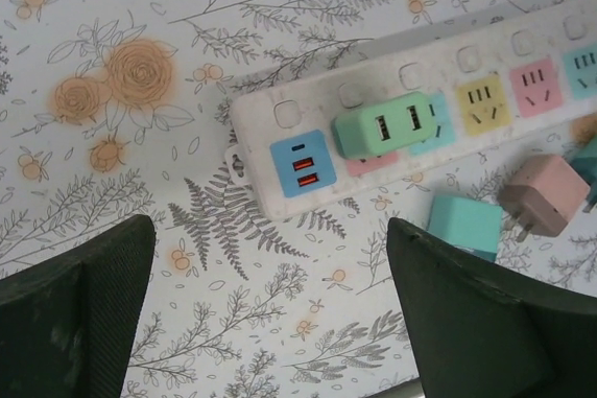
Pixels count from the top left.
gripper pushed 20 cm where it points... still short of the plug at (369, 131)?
no
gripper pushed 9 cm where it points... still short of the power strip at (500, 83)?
yes
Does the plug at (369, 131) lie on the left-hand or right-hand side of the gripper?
right
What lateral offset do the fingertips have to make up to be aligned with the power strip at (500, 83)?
right: 15 cm
